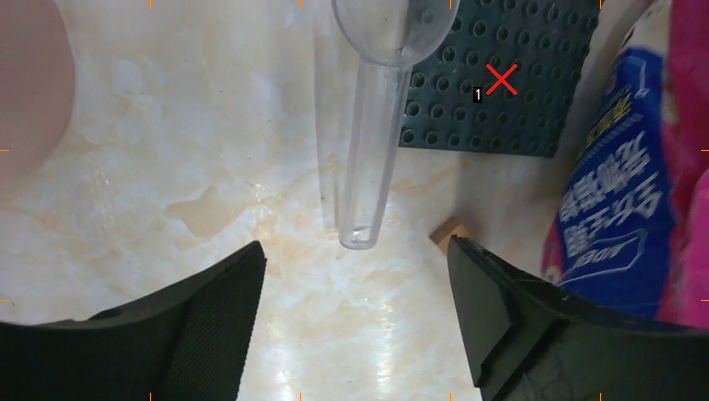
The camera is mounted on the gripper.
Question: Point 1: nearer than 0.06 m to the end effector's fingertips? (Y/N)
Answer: N.

